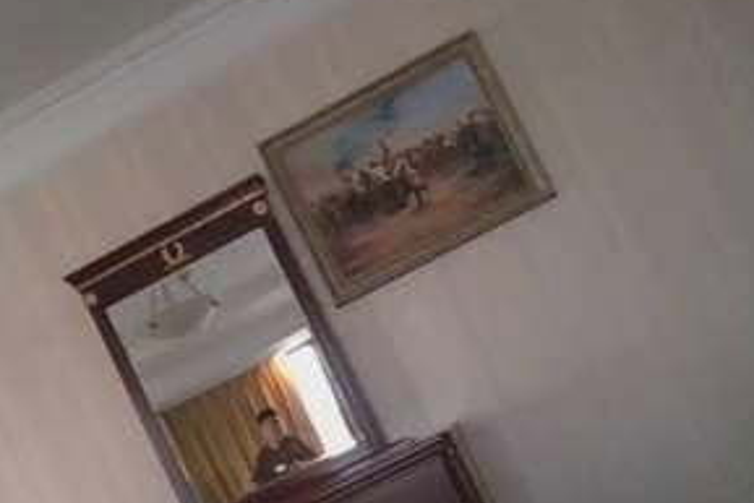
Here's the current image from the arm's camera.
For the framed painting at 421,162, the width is 79.2 cm.
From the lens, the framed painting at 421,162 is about 338.6 cm away.
